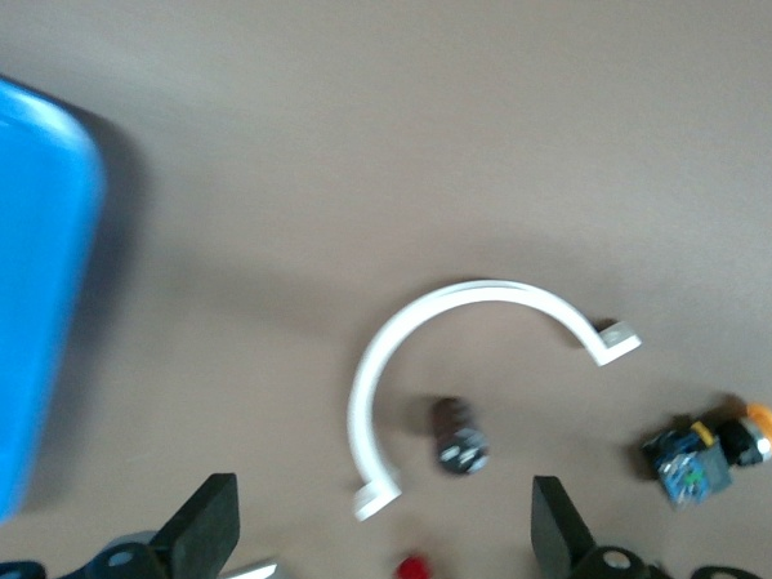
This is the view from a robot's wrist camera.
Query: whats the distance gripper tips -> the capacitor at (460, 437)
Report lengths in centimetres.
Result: approximately 11.6 cm
